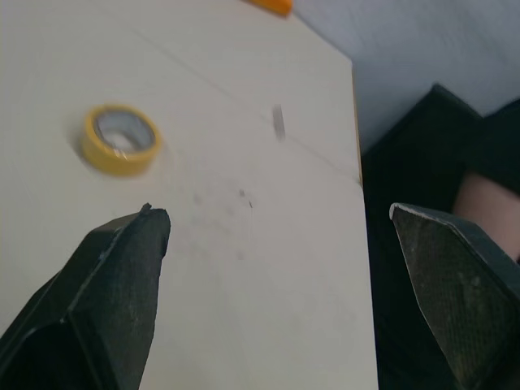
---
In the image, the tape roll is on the left.
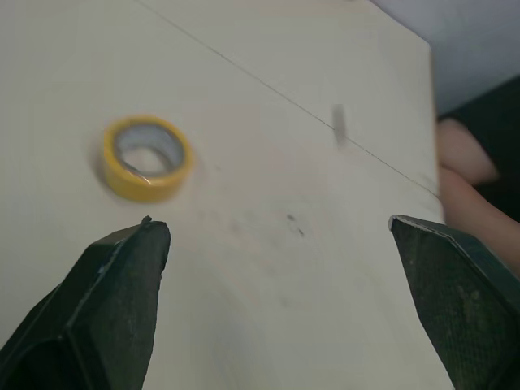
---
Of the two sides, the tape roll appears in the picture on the left.
